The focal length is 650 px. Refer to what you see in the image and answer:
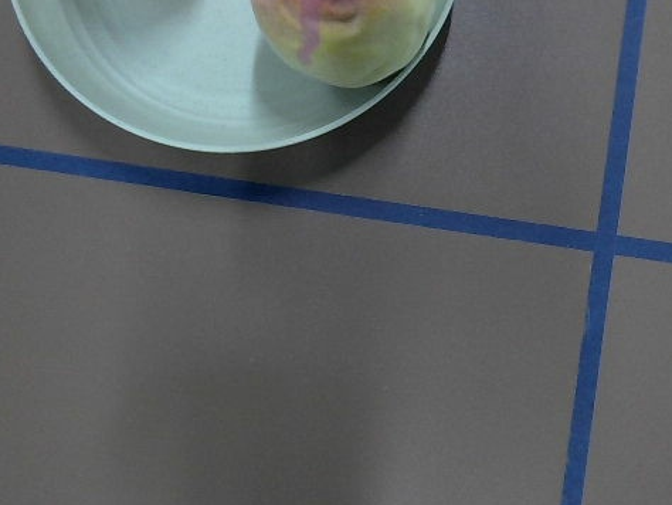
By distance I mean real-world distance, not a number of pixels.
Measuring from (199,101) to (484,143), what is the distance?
0.147 m

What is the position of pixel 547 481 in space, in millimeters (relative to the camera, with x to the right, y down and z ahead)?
(104, 113, 319)

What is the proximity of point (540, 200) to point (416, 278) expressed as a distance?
7.5cm

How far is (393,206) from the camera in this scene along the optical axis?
13.11 inches

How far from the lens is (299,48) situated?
285mm

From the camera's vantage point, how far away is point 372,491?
0.323 m

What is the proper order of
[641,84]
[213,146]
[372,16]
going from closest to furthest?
1. [372,16]
2. [213,146]
3. [641,84]

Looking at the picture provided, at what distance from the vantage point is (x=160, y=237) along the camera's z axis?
0.339m

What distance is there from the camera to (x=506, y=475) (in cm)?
32.0

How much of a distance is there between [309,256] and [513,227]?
10.4 cm

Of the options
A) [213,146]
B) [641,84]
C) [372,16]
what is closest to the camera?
[372,16]

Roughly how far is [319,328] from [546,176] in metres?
0.138

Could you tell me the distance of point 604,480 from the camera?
31.7 cm

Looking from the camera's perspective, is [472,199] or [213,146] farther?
[472,199]

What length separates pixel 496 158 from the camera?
1.089ft

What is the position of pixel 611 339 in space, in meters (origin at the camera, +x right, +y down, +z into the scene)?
(0.137, 0.043, 0.322)

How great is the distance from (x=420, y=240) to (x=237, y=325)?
102 mm

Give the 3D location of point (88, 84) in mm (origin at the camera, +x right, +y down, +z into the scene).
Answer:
(-121, -82, 324)

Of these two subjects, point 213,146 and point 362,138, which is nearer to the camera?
point 213,146

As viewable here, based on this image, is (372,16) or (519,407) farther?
(519,407)

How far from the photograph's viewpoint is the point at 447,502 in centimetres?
32.1

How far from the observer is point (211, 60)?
1.111ft

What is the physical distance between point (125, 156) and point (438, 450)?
21.9cm
